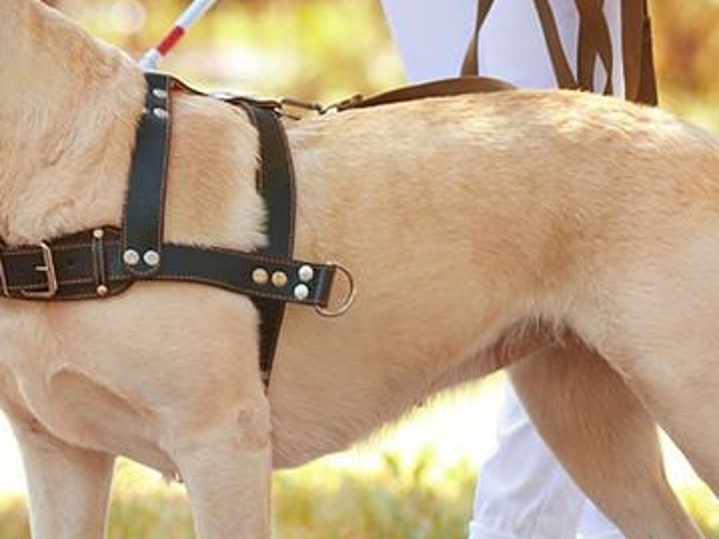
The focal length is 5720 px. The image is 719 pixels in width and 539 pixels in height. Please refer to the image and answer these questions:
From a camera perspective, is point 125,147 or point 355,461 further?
point 355,461

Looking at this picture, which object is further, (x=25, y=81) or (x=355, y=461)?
(x=355, y=461)

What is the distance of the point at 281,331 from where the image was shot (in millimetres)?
9450

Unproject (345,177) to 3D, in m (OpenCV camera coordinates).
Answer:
(-0.02, -0.15, 9.58)

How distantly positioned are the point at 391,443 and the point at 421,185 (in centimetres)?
929

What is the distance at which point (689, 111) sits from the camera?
1283 inches

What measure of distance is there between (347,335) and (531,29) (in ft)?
5.23

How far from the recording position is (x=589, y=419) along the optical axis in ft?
34.0

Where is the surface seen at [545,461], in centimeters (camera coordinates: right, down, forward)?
(35, 36, 1087)

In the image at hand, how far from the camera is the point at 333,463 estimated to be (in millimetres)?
17550

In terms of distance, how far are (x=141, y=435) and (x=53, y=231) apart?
1.28 ft

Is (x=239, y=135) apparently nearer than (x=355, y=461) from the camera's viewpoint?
Yes

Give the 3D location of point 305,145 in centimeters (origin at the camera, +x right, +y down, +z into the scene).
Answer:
(-9, -21, 966)

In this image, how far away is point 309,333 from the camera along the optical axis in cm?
949

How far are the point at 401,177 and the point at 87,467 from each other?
0.75 metres

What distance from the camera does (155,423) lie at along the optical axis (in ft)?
30.3

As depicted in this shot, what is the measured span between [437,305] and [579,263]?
26 cm

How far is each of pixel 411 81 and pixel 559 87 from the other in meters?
0.61

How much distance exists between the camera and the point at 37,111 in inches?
368

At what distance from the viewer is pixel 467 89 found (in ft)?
33.5

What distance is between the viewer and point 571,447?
10403mm
